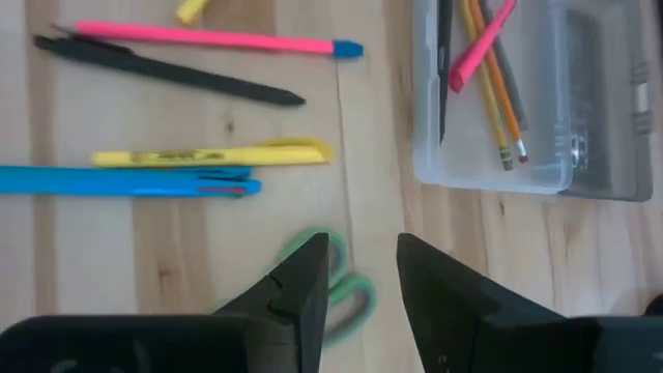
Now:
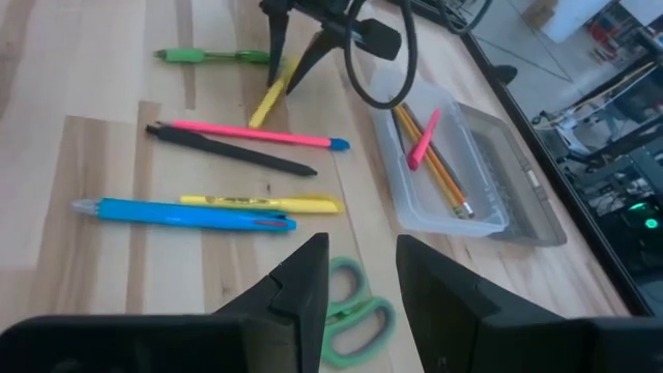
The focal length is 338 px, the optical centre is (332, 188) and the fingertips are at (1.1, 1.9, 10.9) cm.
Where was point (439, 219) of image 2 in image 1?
[472, 176]
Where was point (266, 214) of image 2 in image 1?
[221, 175]
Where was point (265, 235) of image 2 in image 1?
[220, 201]
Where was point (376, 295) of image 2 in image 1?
[357, 272]
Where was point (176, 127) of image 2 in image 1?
[86, 36]
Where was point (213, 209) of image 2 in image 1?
[144, 171]
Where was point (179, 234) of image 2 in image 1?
[101, 205]
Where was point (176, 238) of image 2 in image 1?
[97, 211]
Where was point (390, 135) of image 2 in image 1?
[425, 40]
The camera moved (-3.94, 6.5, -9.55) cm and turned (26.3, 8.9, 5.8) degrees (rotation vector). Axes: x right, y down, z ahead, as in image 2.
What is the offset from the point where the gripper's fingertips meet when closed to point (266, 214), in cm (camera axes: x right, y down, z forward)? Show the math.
Match in image 1: (221, 175)
Lens distortion: small
With the camera's turn undone = (221, 175) rotated by (-26.3, -8.9, -5.8) degrees = (150, 362)
Parallax in y = 362 - 214 = 148 px
Pixels from centre = 362 - 188 = 174 px
Depth = (focal length * move down - pixels from centre * move ahead) / parallax = (338 * 6.5 - 174 * (-9.55)) / 148 = (2197 - (-1661.7)) / 148 = 3858.7 / 148 = 26.1 cm
Right of the camera = (x - centre x) * depth / focal length = (266 - 332) * 26.1 / 338 = -5.1 cm
Down from the camera = (y - centre y) * depth / focal length = (214 - 188) * 26.1 / 338 = 2.0 cm
From the fingertips = (right, down, depth) - fingertips = (-5.1, 2.0, 26.1) - (1.1, 1.9, 10.9) = (-6.2, 0.1, 15.2) cm
Is that point where the fingertips would close? no
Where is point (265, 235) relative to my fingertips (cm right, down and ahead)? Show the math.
Match in image 1: (220, 201)
Lens distortion: small
With the camera's turn undone = (220, 201) rotated by (-26.3, -8.9, -5.8) degrees = (146, 398)
Parallax in y = 398 - 235 = 163 px
Pixels from centre = 398 - 188 = 210 px
Depth = (focal length * move down - pixels from centre * move ahead) / parallax = (338 * 6.5 - 210 * (-9.55)) / 163 = (2197 - (-2005.5)) / 163 = 4202.5 / 163 = 25.8 cm
Right of the camera = (x - centre x) * depth / focal length = (265 - 332) * 25.8 / 338 = -5.1 cm
Down from the camera = (y - centre y) * depth / focal length = (235 - 188) * 25.8 / 338 = 3.6 cm
From the fingertips = (right, down, depth) - fingertips = (-5.1, 3.6, 25.8) - (1.1, 1.9, 10.9) = (-6.2, 1.7, 14.9) cm
Is that point where the fingertips would close? no
